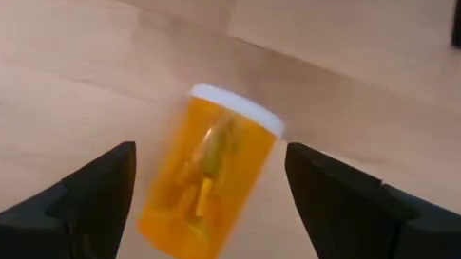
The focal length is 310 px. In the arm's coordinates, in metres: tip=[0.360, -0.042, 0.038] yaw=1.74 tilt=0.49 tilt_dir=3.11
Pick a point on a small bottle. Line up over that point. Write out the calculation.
Small bottle: pixel (229, 133)
Where the gripper would land: (206, 152)
Error right in the picture ≈ 0.011 m
Error up in the picture ≈ 0.008 m
Picture right, in the arm's axes = (cos(yaw), sin(yaw)) = (cos(1.74), sin(1.74)) = (-0.168, 0.986)
Picture up, in the arm's axes = (-sin(yaw), cos(yaw)) = (-0.986, -0.168)
Move = error right × picture right + error up × picture up = 0.011 × (-0.168, 0.986) + 0.008 × (-0.986, -0.168) = (-0.010, 0.010) m
Goal = tip + move = (0.360, -0.042) + (-0.010, 0.010) = (0.350, -0.032) m
Distance to move = √((-0.010)² + 0.010²) = 0.014 m
Lined up before the move (within 0.02 m)? 0.014 < 0.02, so yes
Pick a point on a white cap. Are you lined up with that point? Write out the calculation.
White cap: pixel (208, 92)
Where the gripper would land: (206, 152)
Error right in the picture ≈ 0.005 m
Error up in the picture ≈ 0.029 m
Picture right, in the arm's axes = (cos(yaw), sin(yaw)) = (cos(1.74), sin(1.74)) = (-0.168, 0.986)
Picture up, in the arm's axes = (-sin(yaw), cos(yaw)) = (-0.986, -0.168)
Move = error right × picture right + error up × picture up = 0.005 × (-0.168, 0.986) + 0.029 × (-0.986, -0.168) = (-0.029, 0.000) m
Goal = tip + move = (0.360, -0.042) + (-0.029, 0.000) = (0.331, -0.042) m
Distance to move = √((-0.029)² + 0.000²) = 0.029 m
Lined up (within 0.02 m)? 0.029 ≥ 0.02, so no
